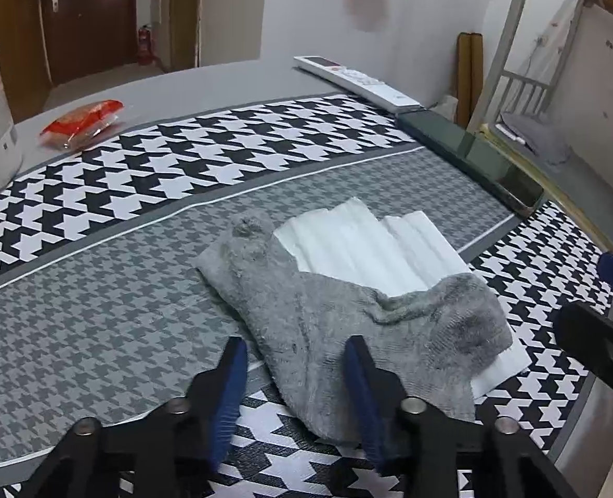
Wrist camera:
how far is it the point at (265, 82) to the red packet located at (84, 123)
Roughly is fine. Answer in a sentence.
In the real scene, the point at (265, 82) and the red packet located at (84, 123) are separated by 215 millimeters, point to point.
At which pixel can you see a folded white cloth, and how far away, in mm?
(375, 248), 171 millimeters
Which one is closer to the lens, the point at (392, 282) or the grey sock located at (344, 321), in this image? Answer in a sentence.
Of the point at (392, 282) and the grey sock located at (344, 321), the shallower in depth is the grey sock located at (344, 321).
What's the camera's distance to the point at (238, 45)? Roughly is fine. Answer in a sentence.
The distance from the camera to the point at (238, 45) comes out to 1203 millimeters.
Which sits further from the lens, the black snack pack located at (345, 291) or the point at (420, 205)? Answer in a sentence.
I can't see the black snack pack here.
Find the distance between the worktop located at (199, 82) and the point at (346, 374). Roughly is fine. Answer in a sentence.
A string stretched from the worktop located at (199, 82) to the point at (346, 374) would measure 357 millimeters.
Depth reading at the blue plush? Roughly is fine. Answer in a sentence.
I don't see a blue plush.
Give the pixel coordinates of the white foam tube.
There isn't a white foam tube in this view.
